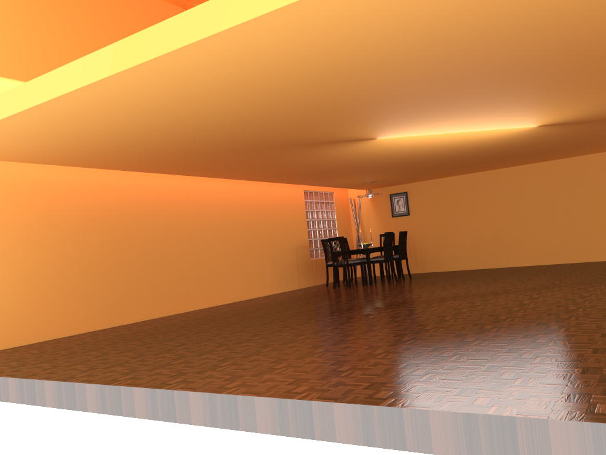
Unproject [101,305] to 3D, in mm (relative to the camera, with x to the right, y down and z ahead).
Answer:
(-2243, 864, 6169)

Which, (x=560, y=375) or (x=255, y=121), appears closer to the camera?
(x=560, y=375)

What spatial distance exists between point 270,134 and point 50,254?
2.67 meters

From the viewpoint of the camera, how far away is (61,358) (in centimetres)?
431

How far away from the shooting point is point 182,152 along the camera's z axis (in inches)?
213

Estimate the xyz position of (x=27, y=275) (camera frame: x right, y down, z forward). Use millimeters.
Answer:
(-2732, 478, 5496)

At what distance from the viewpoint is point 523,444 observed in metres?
1.91

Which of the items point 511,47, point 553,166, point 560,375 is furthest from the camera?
point 553,166

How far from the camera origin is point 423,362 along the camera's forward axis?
2903 millimetres

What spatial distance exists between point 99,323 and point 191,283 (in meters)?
1.48

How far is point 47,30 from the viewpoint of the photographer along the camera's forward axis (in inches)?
235

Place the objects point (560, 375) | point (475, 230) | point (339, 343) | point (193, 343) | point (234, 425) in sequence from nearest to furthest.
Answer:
point (560, 375), point (234, 425), point (339, 343), point (193, 343), point (475, 230)

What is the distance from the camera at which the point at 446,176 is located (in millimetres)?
10068

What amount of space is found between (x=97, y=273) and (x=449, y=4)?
4.91 metres

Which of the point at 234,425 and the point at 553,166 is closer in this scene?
the point at 234,425

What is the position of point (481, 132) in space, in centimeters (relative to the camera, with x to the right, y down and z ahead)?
(193, -102, 600)

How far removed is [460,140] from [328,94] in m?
2.95

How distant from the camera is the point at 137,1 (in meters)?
7.10

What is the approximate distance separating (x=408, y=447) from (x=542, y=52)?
8.41ft

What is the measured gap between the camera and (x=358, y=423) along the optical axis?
2.26 m

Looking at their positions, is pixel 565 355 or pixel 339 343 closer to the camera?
pixel 565 355

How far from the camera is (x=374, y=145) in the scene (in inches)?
240

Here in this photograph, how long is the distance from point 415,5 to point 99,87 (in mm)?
1854
